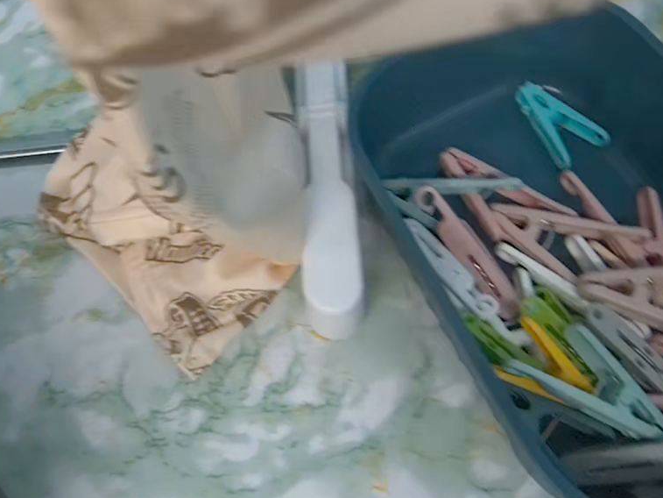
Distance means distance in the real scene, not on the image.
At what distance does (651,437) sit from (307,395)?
0.159 meters

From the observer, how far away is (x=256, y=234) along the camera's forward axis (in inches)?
10.72

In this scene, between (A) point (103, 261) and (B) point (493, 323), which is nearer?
(B) point (493, 323)

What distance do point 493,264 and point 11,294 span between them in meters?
0.299

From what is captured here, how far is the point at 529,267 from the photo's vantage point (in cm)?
34.8

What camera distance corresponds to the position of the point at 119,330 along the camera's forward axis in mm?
351

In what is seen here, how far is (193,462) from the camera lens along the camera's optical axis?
1.055 ft

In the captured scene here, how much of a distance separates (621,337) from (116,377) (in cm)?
27.0

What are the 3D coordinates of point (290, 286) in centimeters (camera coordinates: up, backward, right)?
(-2.1, -36.2, -2.7)

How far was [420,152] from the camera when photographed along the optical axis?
38.7 cm

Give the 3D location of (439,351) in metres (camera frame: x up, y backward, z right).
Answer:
(-0.052, -0.346, 0.056)

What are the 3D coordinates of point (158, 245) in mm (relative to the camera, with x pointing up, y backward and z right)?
(2, -357, -109)

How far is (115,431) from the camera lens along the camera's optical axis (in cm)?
32.7

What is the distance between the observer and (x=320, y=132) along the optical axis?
35.4 cm

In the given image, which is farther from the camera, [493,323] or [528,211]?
[528,211]

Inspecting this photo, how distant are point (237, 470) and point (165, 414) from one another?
0.051 meters

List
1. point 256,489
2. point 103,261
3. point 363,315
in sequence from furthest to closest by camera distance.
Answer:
point 103,261 → point 363,315 → point 256,489

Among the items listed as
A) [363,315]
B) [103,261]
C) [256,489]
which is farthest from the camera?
[103,261]

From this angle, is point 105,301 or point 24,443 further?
point 105,301

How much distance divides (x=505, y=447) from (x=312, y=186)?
0.160m

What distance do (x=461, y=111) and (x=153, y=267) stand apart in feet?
0.706

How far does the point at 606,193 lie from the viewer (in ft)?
1.228

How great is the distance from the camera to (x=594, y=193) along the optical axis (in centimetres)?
37.4
